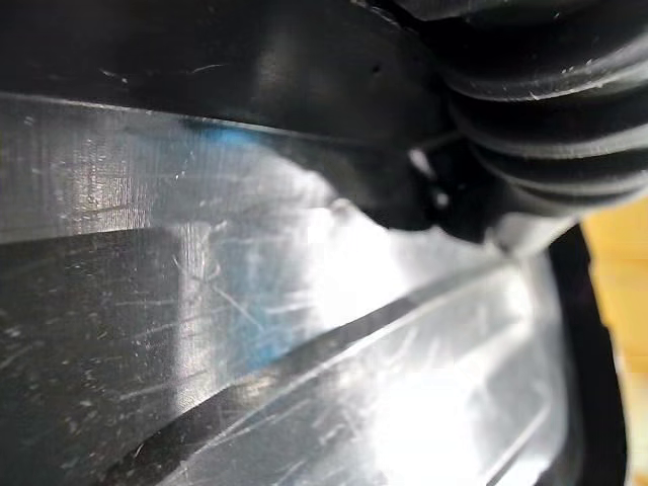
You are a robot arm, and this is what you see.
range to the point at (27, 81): 48 millimeters
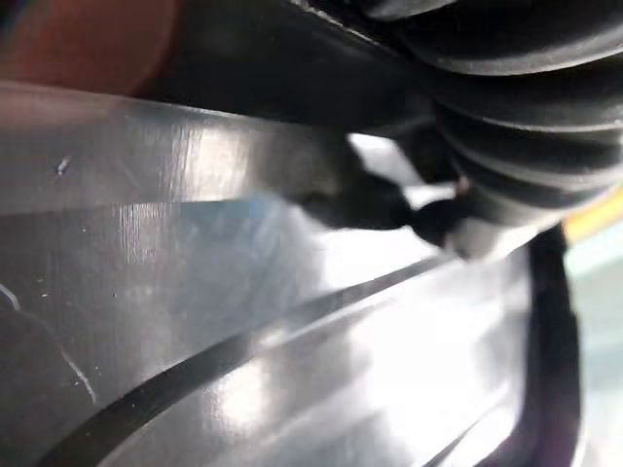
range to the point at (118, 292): 70 millimeters
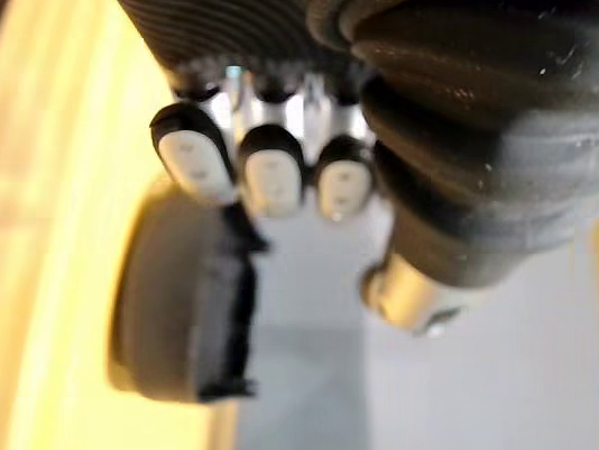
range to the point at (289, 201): 107 millimeters
